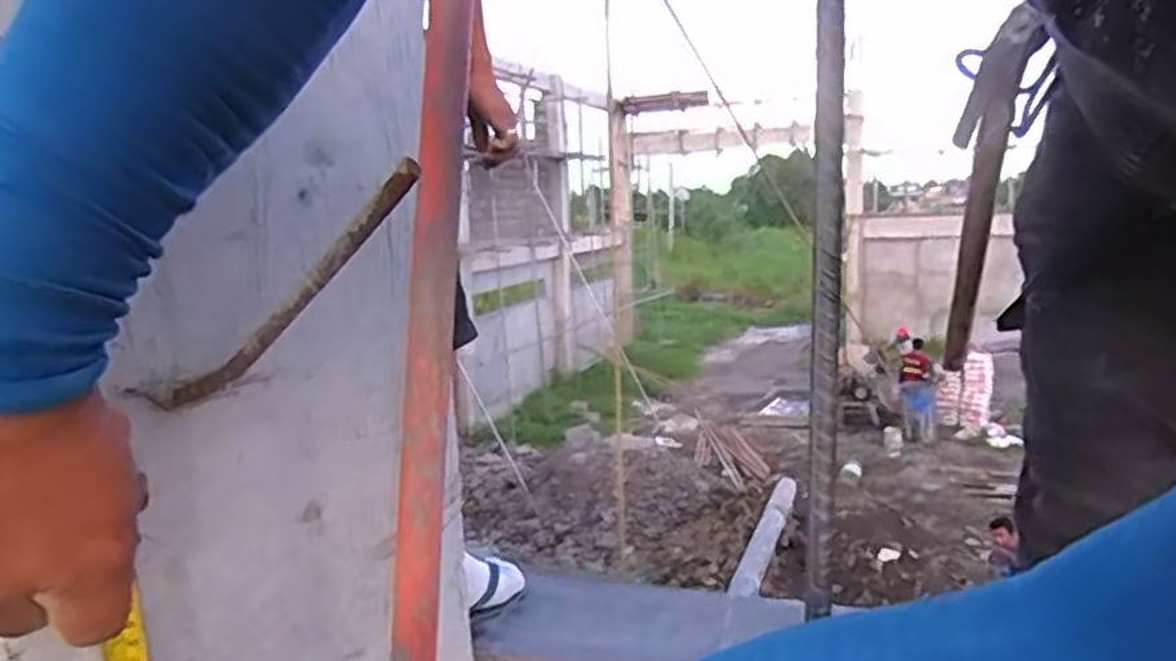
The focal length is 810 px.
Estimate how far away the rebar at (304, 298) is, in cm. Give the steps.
Edges: (170, 409), (420, 169)
True size ≈ 15.9 cm
Apparent size = √((420 - 170)² + (409 - 169)²) = 347 px
Depth = focal length · true size / apparent size = 810 · 15.9 / 347 = 37.1 cm
